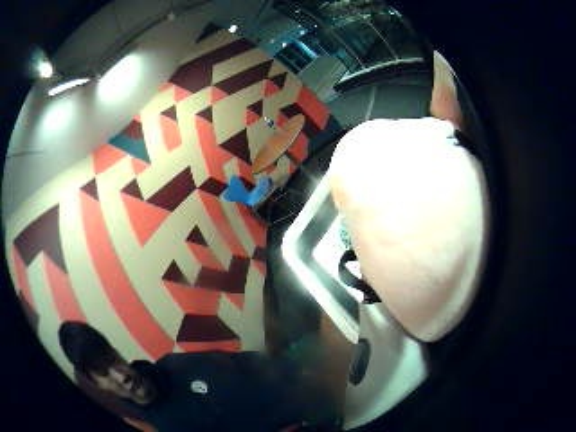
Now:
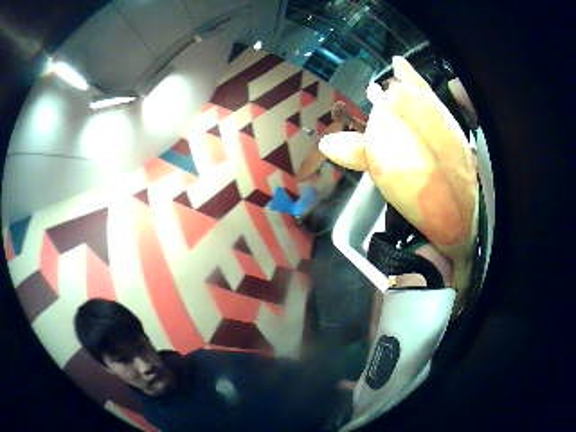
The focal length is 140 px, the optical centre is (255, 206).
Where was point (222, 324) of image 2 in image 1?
[184, 321]
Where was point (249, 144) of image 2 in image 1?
[206, 129]
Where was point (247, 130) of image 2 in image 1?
[205, 114]
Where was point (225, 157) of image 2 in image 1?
[180, 142]
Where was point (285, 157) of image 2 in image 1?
[242, 144]
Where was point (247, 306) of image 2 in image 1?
[207, 300]
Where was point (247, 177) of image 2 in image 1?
[202, 164]
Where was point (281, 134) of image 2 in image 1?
[241, 121]
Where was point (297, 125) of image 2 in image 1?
[259, 113]
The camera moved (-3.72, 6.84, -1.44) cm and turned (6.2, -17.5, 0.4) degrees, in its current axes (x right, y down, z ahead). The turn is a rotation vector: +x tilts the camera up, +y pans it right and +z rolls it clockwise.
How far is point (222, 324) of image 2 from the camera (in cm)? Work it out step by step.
In image 1: (184, 321)
Lens distortion: too large to triangulate
Depth ≈ 92.1 cm
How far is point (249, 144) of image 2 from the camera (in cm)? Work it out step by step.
In image 1: (206, 129)
Lens distortion: too large to triangulate
Depth ≈ 239.8 cm
